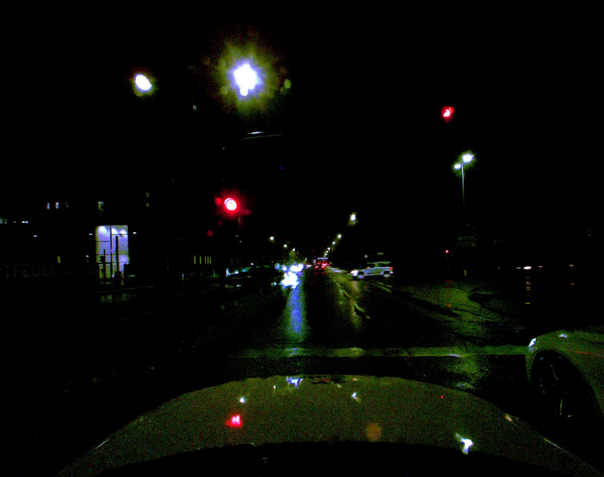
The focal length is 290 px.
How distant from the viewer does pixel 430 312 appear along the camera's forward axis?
28.7 feet

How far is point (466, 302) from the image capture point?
1055 cm

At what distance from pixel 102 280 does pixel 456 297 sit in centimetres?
3616

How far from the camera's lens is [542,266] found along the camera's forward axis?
2577cm

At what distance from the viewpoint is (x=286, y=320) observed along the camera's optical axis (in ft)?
26.5

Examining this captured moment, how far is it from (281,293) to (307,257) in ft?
92.3

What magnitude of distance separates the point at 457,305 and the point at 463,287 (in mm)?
7560

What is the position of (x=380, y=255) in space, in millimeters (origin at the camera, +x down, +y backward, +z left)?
(2708, -45309, -12695)

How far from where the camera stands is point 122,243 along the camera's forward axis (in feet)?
98.1

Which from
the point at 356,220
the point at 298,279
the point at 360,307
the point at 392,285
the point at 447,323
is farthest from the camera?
the point at 356,220

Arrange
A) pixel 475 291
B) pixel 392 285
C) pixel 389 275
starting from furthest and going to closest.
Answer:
pixel 389 275
pixel 392 285
pixel 475 291

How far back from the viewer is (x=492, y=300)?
10780mm

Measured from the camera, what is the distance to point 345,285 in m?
20.6

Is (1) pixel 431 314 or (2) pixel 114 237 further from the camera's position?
(2) pixel 114 237

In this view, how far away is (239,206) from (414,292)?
32.9 ft

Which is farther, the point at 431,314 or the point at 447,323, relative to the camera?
the point at 431,314

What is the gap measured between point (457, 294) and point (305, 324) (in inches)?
368

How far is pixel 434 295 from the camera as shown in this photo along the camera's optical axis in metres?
12.9

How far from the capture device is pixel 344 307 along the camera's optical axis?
10.0 meters

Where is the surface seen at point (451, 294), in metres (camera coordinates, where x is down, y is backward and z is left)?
(2.56, -13.10, -7.05)

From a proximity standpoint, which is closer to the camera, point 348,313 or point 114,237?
point 348,313

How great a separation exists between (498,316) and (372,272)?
18916 millimetres

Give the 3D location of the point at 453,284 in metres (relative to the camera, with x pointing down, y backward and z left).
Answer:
(2.92, -18.06, -9.82)
